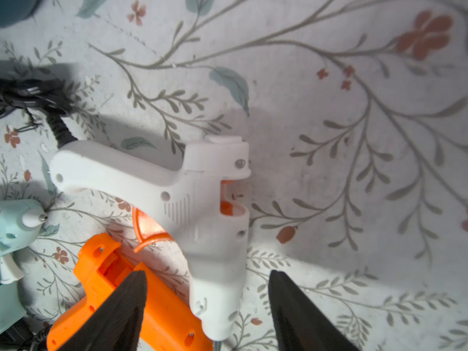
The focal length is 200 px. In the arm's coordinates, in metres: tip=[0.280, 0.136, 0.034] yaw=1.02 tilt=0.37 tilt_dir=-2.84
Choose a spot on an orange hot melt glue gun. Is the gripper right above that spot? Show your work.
Orange hot melt glue gun: at (171, 328)
Where the gripper would land: (210, 276)
Error right in the image ≈ -0.026 m
Error up in the image ≈ -0.044 m
Image right, in the arm's axes = (cos(yaw), sin(yaw)) = (cos(1.02), sin(1.02)) = (0.523, 0.852)
Image up, in the arm's axes = (-sin(yaw), cos(yaw)) = (-0.852, 0.523)
Move = error right × image right + error up × image up = -0.026 × (0.523, 0.852) + (-0.044) × (-0.852, 0.523) = (0.024, -0.045) m
New position = tip + move = (0.280, 0.136) + (0.024, -0.045) = (0.304, 0.091) m
Distance to move = √(0.024² + (-0.045)²) = 0.051 m
Lined up (within 0.02 m)? 0.051 ≥ 0.02, so no
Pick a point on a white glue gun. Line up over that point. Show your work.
White glue gun: at (178, 198)
Where the gripper would land: (210, 276)
Error right in the image ≈ -0.016 m
Error up in the image ≈ 0.037 m
Image right, in the arm's axes = (cos(yaw), sin(yaw)) = (cos(1.02), sin(1.02)) = (0.523, 0.852)
Image up, in the arm's axes = (-sin(yaw), cos(yaw)) = (-0.852, 0.523)
Move = error right × image right + error up × image up = -0.016 × (0.523, 0.852) + 0.037 × (-0.852, 0.523) = (-0.040, 0.006) m
New position = tip + move = (0.280, 0.136) + (-0.040, 0.006) = (0.240, 0.142) m
Distance to move = √((-0.040)² + 0.006²) = 0.040 m
Lined up to begin with (within 0.02 m)? 0.040 ≥ 0.02, so no
